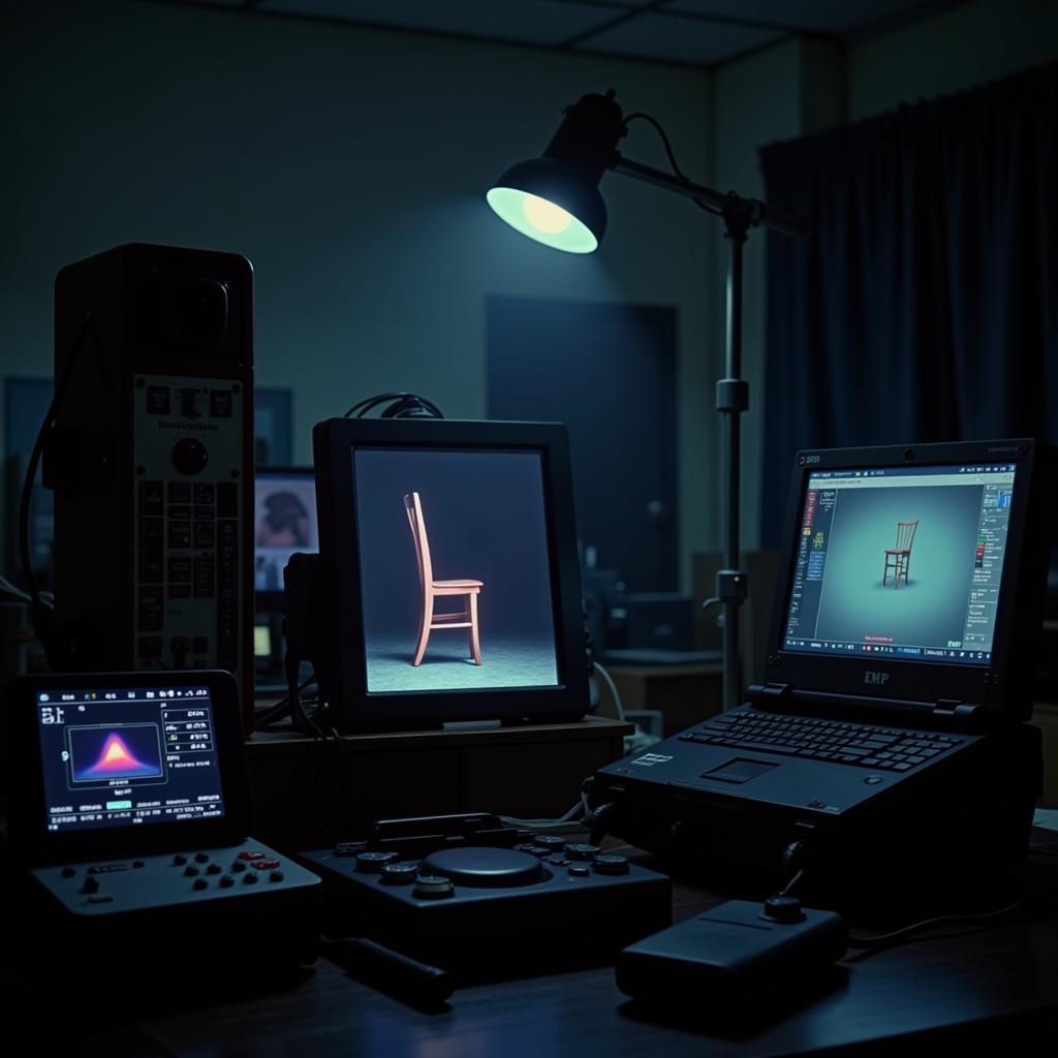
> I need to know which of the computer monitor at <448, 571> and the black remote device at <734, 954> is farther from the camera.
the computer monitor
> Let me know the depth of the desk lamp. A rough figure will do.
3.0 m
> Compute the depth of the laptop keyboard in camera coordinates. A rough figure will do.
2.3 m
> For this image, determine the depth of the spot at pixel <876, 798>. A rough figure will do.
2.1 m
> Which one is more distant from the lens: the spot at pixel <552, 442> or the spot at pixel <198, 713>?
the spot at pixel <552, 442>
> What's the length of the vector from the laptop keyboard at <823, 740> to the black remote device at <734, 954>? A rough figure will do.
0.4 m
